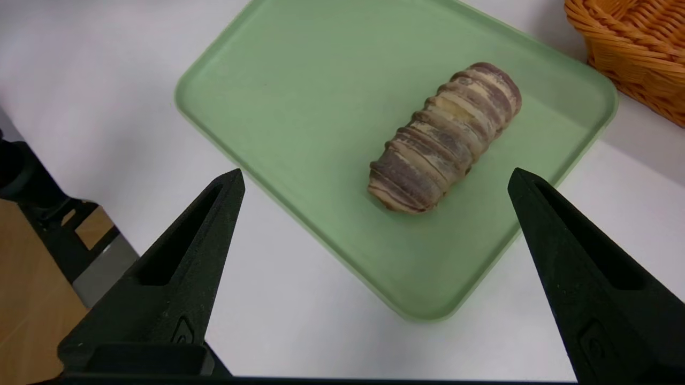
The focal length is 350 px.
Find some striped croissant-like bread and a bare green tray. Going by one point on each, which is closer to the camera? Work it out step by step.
Striped croissant-like bread: pixel (436, 147), depth ≈ 27.4 cm
Bare green tray: pixel (314, 76), depth ≈ 37.0 cm
Depths: 27.4 < 37.0
Closer to the camera: striped croissant-like bread
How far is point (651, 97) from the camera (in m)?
0.275
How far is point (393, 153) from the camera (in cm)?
28.9
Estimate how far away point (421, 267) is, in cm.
29.6
